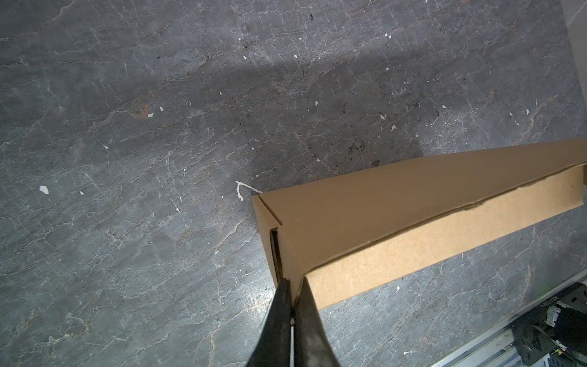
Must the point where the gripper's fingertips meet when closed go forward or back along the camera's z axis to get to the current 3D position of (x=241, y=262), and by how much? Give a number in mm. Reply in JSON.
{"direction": "forward", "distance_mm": 167}

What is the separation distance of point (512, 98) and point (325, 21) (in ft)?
1.296

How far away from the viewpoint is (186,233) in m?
0.249

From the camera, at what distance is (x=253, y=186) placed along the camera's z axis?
0.270 meters

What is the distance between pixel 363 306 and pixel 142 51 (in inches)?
16.94

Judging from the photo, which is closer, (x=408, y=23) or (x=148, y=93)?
(x=148, y=93)

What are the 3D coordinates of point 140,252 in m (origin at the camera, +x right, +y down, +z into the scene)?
(-0.176, 0.083, 0.237)

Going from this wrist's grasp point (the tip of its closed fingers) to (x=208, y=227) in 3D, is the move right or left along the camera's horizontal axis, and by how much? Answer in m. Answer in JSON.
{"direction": "left", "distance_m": 0.104}

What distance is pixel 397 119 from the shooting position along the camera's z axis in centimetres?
32.9

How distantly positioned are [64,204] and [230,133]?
190 millimetres

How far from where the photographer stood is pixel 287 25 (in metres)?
0.292

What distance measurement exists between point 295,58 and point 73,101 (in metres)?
0.268

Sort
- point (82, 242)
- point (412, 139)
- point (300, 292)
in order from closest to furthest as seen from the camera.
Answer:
1. point (300, 292)
2. point (82, 242)
3. point (412, 139)

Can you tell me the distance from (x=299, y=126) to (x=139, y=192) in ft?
0.695

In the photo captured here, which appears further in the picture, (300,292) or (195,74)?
(195,74)

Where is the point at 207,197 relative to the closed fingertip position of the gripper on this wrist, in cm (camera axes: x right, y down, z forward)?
(-10.7, -2.5, 16.1)

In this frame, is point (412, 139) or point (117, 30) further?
point (412, 139)

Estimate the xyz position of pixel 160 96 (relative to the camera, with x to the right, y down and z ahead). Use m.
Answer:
(-0.161, -0.090, 0.249)

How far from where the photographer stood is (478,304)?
35.0 centimetres

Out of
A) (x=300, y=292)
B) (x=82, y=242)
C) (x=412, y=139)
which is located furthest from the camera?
(x=412, y=139)

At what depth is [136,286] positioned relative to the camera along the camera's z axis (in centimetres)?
23.5

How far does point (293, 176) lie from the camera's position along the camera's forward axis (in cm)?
28.3

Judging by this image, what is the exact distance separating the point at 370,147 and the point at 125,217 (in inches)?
13.04

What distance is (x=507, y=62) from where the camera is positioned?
398mm

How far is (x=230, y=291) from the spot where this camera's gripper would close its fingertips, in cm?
20.0

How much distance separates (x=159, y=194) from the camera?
0.800 feet

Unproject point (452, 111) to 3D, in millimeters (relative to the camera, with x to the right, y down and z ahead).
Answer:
(279, -104, 358)
